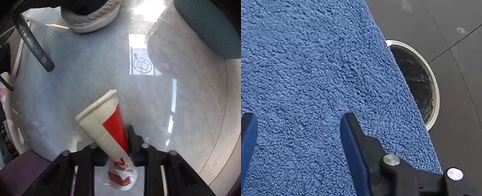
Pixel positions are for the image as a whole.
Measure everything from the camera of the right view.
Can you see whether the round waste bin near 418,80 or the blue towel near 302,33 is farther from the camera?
Looks like the round waste bin.
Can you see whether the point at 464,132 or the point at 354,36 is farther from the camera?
Looks like the point at 464,132.
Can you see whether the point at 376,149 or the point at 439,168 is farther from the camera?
Looks like the point at 439,168.
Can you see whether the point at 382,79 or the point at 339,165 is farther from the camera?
Looks like the point at 382,79.
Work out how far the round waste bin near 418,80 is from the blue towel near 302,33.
Approximately 19.8 in.
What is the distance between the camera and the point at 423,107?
Looks like 24.3 in.
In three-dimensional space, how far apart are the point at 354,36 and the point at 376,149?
They're about 6.1 in apart.
